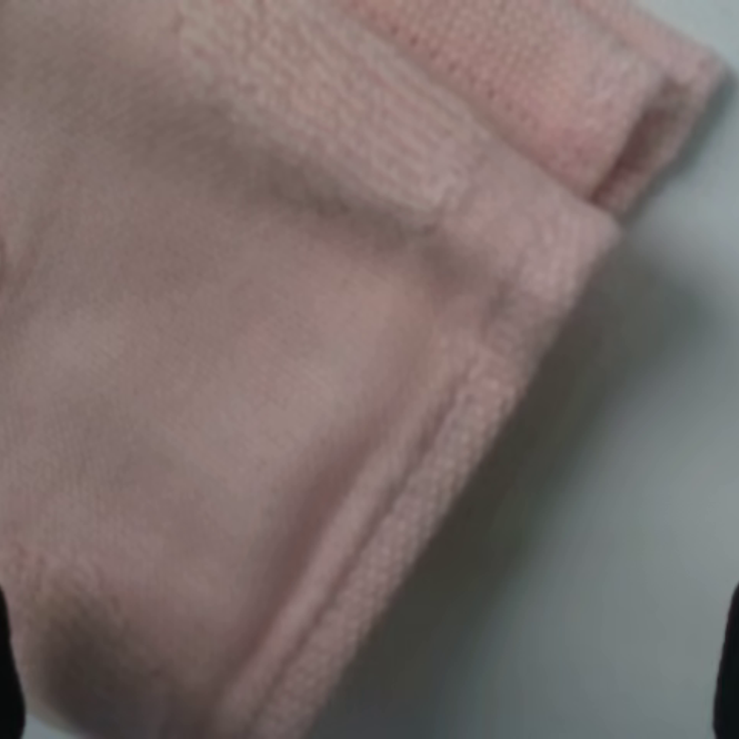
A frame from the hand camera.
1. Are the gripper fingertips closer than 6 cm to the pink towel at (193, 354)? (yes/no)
yes
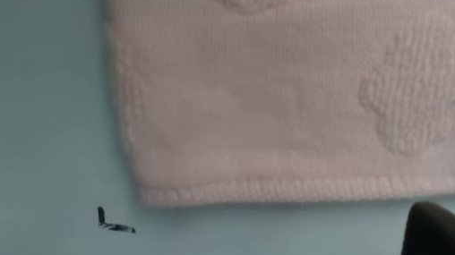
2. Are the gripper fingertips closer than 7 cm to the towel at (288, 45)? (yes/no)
yes
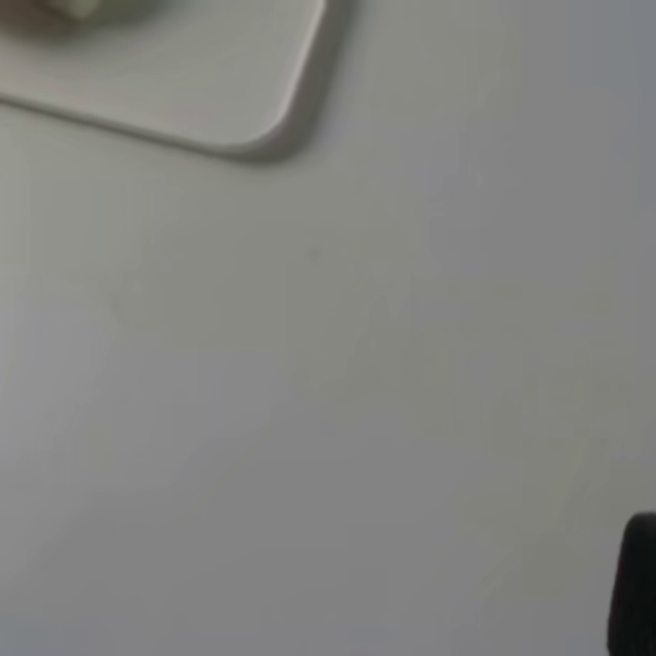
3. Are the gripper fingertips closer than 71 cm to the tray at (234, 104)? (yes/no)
yes
